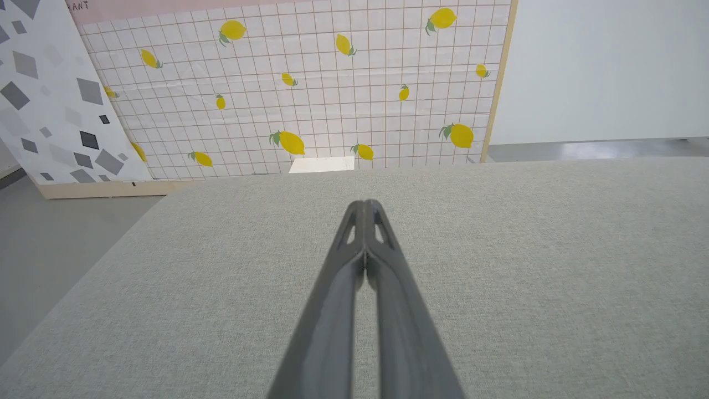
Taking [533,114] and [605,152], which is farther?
[605,152]

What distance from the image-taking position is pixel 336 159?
98.7 centimetres

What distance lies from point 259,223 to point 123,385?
195mm

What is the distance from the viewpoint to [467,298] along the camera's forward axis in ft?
0.766

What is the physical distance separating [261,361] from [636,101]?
5.113ft

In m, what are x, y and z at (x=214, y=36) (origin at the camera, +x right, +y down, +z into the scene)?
(-0.408, -0.450, 0.781)

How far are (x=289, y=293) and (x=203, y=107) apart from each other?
87.5 centimetres

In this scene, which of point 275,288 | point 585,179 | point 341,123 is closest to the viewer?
point 275,288

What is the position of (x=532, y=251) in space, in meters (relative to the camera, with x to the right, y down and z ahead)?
(0.184, 0.065, 0.272)

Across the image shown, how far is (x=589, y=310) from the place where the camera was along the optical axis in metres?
0.216

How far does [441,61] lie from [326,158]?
0.494 m

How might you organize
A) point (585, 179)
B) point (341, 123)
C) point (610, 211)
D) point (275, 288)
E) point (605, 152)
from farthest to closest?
point (605, 152), point (341, 123), point (585, 179), point (610, 211), point (275, 288)

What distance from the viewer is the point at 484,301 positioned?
23.1 cm

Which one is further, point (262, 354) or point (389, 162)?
point (389, 162)

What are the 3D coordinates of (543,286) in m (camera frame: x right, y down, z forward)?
(0.172, 0.089, 0.238)

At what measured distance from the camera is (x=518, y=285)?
9.49 inches

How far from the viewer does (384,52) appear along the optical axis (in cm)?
80.2

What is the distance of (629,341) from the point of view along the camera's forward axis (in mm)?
195

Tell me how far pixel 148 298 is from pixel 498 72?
38.88 inches

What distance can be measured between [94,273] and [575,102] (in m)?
1.478

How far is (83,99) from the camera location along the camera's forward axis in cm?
88.9

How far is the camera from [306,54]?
808 millimetres

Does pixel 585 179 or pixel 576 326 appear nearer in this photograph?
pixel 576 326
